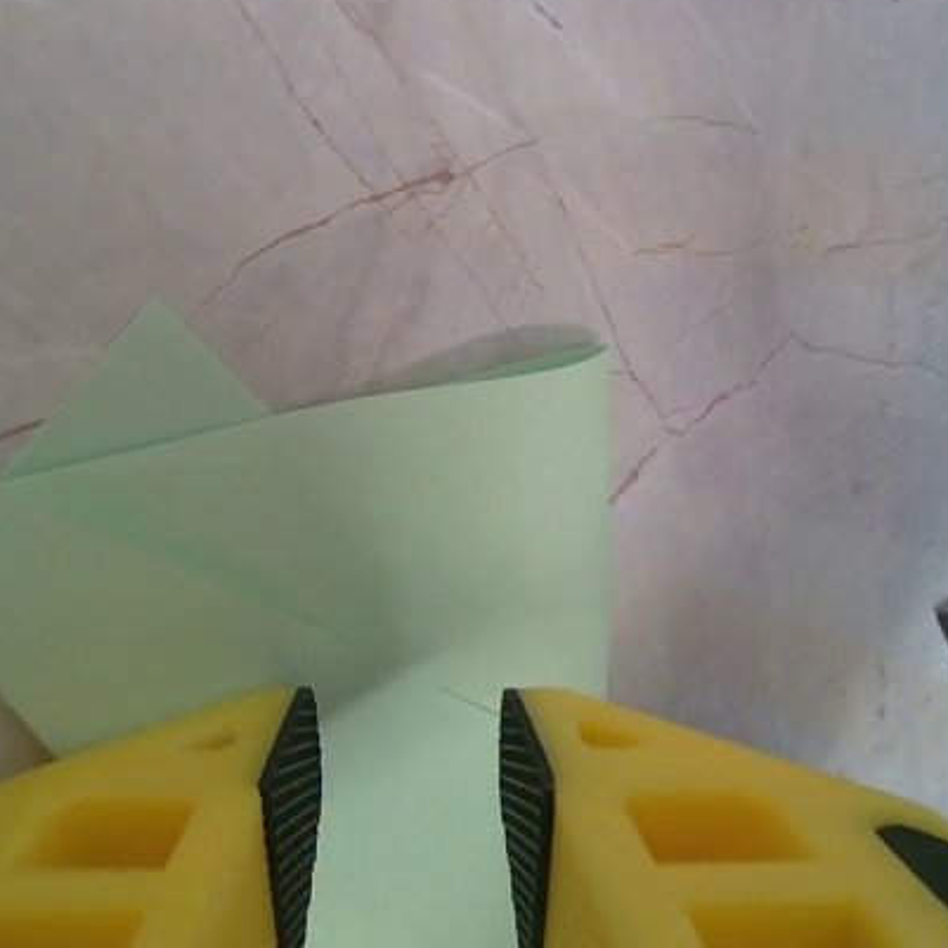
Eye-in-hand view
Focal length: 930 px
Input: State whether the pale-green paper sheet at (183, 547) appears left or right of the gripper.
Output: Left
